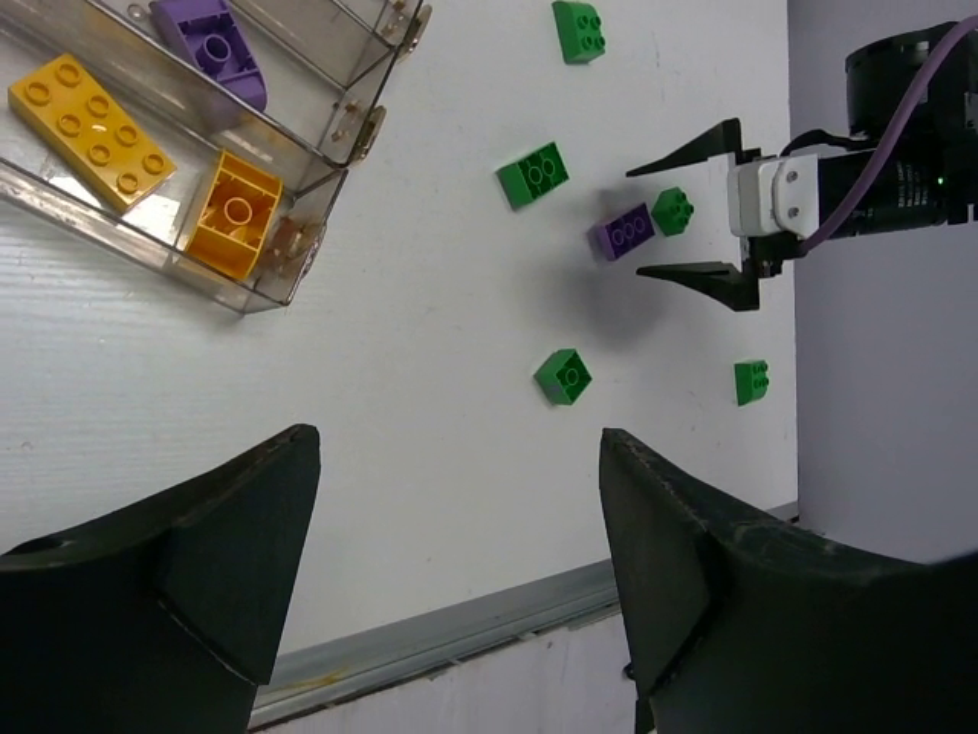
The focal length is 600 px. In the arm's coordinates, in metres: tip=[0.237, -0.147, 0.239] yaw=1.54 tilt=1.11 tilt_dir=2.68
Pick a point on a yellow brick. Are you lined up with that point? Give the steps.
Yellow brick: at (87, 130)
Going straight down, the gripper lands at: (200, 425)
Gap right in the picture ≈ -0.061 m
Gap up in the picture ≈ 0.136 m
Picture right, in the arm's axes = (cos(yaw), sin(yaw)) = (cos(1.54), sin(1.54)) = (0.031, 1.000)
Picture up, in the arm's axes = (-sin(yaw), cos(yaw)) = (-1.000, 0.031)
Move = gap right × picture right + gap up × picture up = -0.061 × (0.031, 1.000) + 0.136 × (-1.000, 0.031) = (-0.138, -0.057) m
Goal = tip + move = (0.237, -0.147) + (-0.138, -0.057) = (0.099, -0.204) m
Distance to move = √((-0.138)² + (-0.057)²) = 0.149 m
Lined up (within 0.02 m)? 0.149 ≥ 0.02, so no
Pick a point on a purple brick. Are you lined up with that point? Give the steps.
Purple brick: at (214, 48)
Going straight down, the gripper lands at: (200, 425)
Gap right in the picture ≈ -0.008 m (as if seen from straight overhead; perspective puts the point's pixel right of the landing spot)
Gap up in the picture ≈ 0.198 m
Picture right, in the arm's axes = (cos(yaw), sin(yaw)) = (cos(1.54), sin(1.54)) = (0.031, 1.000)
Picture up, in the arm's axes = (-sin(yaw), cos(yaw)) = (-1.000, 0.031)
Move = gap right × picture right + gap up × picture up = -0.008 × (0.031, 1.000) + 0.198 × (-1.000, 0.031) = (-0.198, -0.002) m
Goal = tip + move = (0.237, -0.147) + (-0.198, -0.002) = (0.039, -0.149) m
Distance to move = √((-0.198)² + (-0.002)²) = 0.198 m
Lined up (within 0.02 m)? 0.198 ≥ 0.02, so no
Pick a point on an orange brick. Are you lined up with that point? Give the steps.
Orange brick: at (233, 211)
Going straight down, the gripper lands at: (200, 425)
Gap right in the picture ≈ 0.002 m
Gap up in the picture ≈ 0.108 m
Picture right, in the arm's axes = (cos(yaw), sin(yaw)) = (cos(1.54), sin(1.54)) = (0.031, 1.000)
Picture up, in the arm's axes = (-sin(yaw), cos(yaw)) = (-1.000, 0.031)
Move = gap right × picture right + gap up × picture up = 0.002 × (0.031, 1.000) + 0.108 × (-1.000, 0.031) = (-0.108, 0.005) m
Goal = tip + move = (0.237, -0.147) + (-0.108, 0.005) = (0.129, -0.142) m
Distance to move = √((-0.108)² + 0.005²) = 0.108 m
Lined up (within 0.02 m)? 0.108 ≥ 0.02, so no
